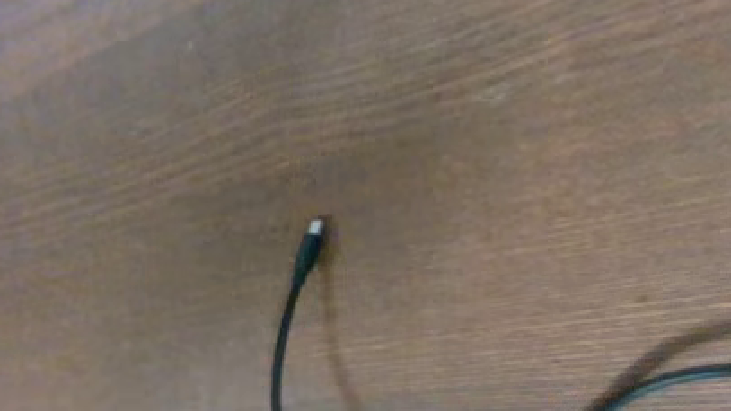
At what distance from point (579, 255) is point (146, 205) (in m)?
0.245

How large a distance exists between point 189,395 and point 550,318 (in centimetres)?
19.9

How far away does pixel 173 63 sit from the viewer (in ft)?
1.153

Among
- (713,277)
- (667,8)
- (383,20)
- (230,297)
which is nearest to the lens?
(713,277)

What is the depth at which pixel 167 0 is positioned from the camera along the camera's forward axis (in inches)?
14.16

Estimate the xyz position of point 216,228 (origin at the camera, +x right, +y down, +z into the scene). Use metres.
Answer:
(-0.078, 0.013, 0.321)

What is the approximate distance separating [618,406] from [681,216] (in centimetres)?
7.6

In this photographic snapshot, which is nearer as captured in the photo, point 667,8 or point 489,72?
point 667,8

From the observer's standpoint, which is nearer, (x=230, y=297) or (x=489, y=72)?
(x=489, y=72)

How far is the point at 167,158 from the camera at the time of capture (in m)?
0.345

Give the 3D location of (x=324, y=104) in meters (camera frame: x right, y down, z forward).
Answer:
(-0.019, -0.049, 0.295)

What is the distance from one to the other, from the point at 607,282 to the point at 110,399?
0.287 meters

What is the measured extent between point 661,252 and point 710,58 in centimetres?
7.5

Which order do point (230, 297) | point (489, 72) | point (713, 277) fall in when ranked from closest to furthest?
point (713, 277) → point (489, 72) → point (230, 297)

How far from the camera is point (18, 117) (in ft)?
1.375

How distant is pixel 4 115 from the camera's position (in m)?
0.428

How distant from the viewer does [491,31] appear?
0.256 m

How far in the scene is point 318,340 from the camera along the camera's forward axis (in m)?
0.281

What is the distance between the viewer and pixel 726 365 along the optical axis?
0.630 feet

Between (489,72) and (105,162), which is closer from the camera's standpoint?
(489,72)

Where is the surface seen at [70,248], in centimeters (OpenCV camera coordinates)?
(-18.0, 2.8, 37.9)

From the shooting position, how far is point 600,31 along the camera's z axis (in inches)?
9.12

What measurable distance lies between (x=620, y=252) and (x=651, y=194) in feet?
0.081
